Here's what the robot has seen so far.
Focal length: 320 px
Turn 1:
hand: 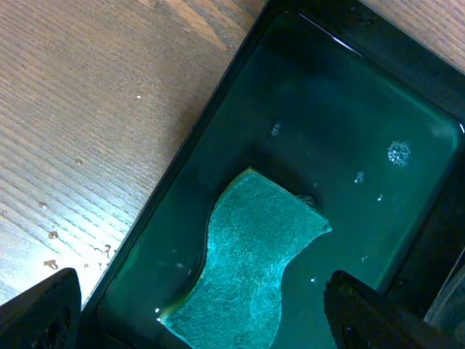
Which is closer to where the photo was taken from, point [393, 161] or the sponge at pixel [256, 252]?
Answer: the sponge at pixel [256, 252]
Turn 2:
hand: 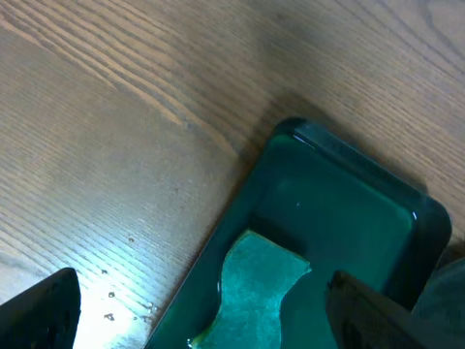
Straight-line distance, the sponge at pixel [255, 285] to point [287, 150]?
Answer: 0.130 meters
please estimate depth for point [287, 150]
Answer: 0.315 meters
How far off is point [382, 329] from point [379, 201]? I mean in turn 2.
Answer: 0.283 meters
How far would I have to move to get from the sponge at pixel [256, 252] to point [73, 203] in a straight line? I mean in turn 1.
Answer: 0.128 meters
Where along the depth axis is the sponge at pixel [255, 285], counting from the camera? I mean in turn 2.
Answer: 0.276 meters
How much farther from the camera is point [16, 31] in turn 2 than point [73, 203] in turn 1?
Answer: 0.074 meters
